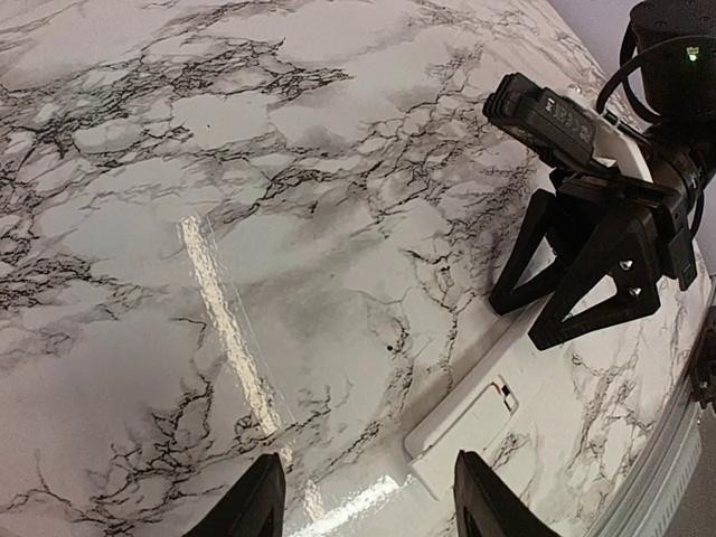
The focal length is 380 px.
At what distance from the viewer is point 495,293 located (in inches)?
8.54

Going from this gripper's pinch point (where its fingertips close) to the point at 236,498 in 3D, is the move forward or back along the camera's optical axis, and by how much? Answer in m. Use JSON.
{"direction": "back", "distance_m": 0.025}

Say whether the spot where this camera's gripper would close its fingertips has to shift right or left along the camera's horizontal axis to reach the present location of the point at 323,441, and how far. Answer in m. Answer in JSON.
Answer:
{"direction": "left", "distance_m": 0.020}

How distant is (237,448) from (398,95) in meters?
0.246

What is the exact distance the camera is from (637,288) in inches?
6.61

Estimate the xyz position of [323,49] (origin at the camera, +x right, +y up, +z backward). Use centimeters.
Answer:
(-3.0, 16.5, -24.0)

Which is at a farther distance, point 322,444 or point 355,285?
point 355,285

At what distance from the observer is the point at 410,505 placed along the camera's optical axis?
169mm

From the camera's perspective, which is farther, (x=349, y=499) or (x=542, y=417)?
(x=542, y=417)

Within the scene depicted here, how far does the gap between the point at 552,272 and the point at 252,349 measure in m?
0.184

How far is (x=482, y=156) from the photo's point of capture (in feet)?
0.884

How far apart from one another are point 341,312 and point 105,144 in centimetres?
15.6

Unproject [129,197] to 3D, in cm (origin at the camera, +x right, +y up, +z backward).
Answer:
(-11.6, 3.9, -15.9)

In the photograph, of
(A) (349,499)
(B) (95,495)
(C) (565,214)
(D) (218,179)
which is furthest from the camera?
(C) (565,214)

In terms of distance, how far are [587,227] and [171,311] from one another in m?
0.230

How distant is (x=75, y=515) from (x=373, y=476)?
143 millimetres

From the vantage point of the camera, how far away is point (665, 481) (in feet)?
0.867

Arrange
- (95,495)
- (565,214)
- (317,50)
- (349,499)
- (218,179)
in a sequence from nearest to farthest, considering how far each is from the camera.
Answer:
(95,495)
(349,499)
(218,179)
(565,214)
(317,50)

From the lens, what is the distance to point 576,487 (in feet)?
0.707

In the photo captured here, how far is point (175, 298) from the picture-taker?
6.17 inches

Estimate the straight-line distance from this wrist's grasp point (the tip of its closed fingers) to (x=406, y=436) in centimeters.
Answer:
9.4

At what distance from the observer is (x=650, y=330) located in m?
0.311

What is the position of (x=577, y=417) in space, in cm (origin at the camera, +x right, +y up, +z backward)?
(15.5, -10.3, -23.3)

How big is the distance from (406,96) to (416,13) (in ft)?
0.445

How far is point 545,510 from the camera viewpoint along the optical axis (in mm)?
199

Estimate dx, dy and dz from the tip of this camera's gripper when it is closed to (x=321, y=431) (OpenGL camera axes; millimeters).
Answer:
(-21, -19, -72)
